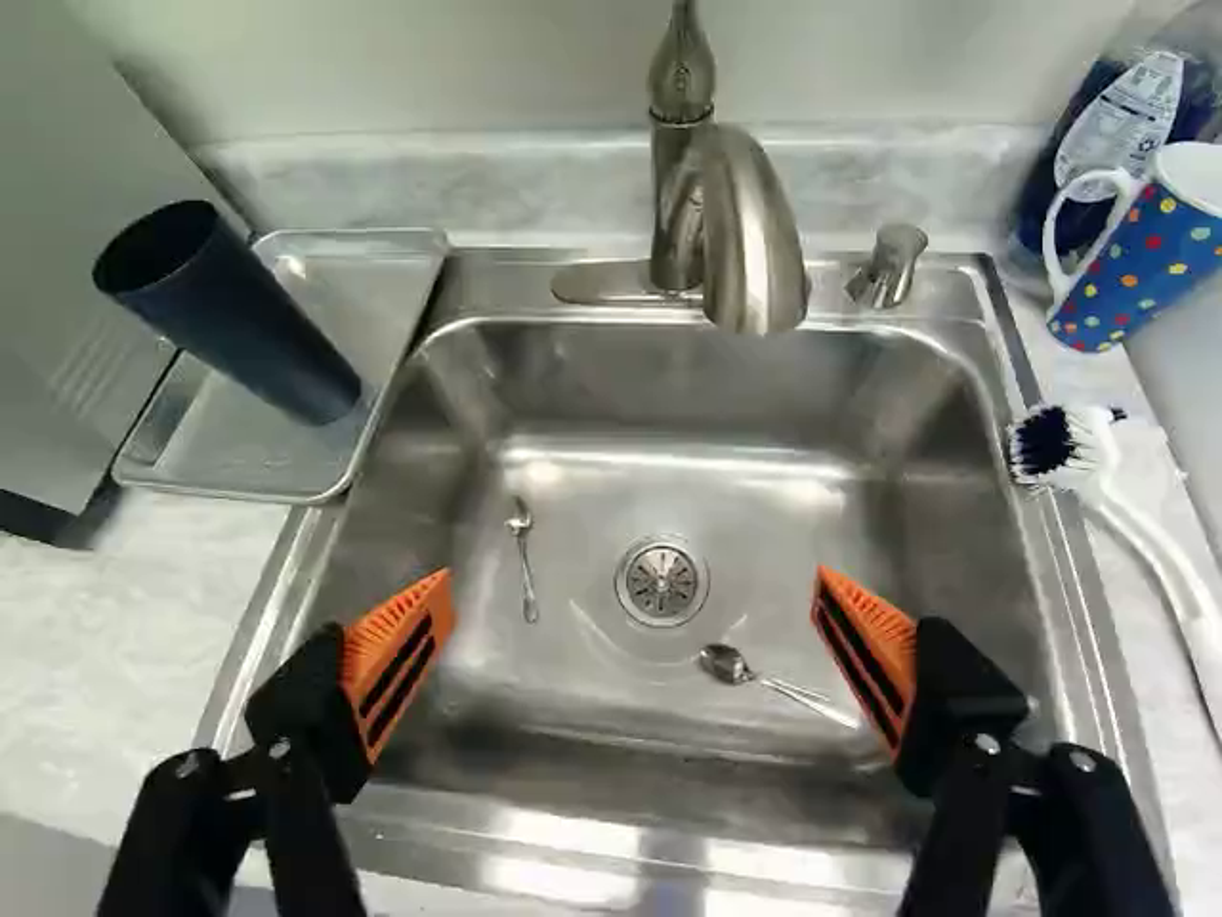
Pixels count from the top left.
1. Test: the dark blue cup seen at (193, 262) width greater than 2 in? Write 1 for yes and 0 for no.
1
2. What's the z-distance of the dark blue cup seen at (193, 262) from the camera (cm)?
27.6 cm
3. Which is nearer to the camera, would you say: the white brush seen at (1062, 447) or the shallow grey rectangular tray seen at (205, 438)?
the white brush
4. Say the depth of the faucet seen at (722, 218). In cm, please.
21.7 cm
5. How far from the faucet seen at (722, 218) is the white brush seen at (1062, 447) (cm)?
29.1 cm
